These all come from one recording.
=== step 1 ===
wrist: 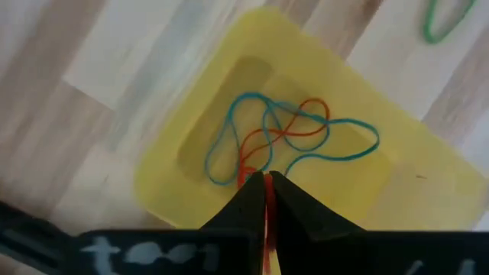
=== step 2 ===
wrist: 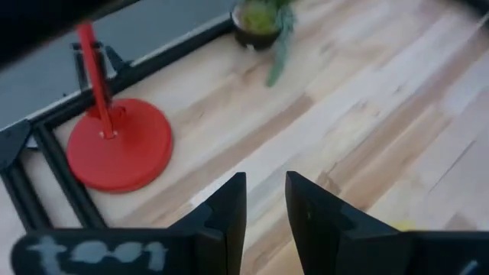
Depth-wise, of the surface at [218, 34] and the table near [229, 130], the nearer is the table near [229, 130].
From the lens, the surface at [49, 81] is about 40.9 cm away.
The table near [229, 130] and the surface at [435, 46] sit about 47.7 cm from each other.
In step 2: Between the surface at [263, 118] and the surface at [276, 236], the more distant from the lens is the surface at [263, 118].
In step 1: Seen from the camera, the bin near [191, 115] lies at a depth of 19.4 cm.
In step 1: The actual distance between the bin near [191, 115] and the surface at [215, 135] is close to 2.5 cm.
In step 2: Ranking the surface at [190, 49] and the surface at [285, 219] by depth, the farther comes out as the surface at [190, 49].
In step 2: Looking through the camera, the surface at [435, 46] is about 51.5 cm away.
